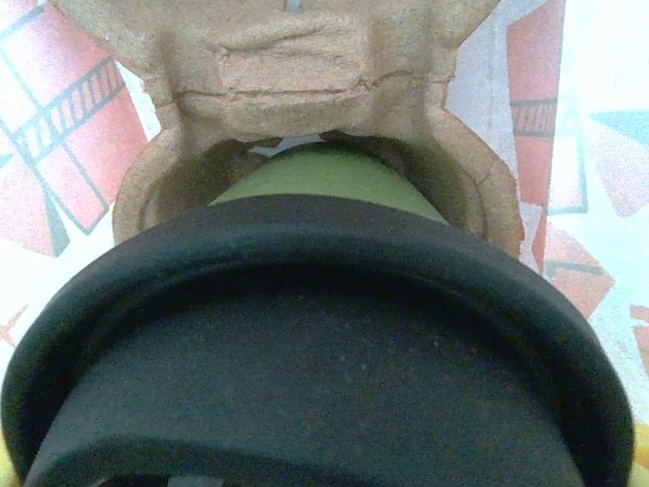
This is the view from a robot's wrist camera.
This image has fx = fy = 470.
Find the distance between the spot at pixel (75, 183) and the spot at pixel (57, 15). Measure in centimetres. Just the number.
5.1
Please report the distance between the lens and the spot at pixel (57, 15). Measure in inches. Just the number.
5.2
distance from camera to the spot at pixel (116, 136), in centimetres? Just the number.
14.6
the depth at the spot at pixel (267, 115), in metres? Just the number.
0.113
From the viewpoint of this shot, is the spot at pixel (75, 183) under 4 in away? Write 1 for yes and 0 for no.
0
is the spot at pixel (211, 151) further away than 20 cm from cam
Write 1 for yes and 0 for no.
0
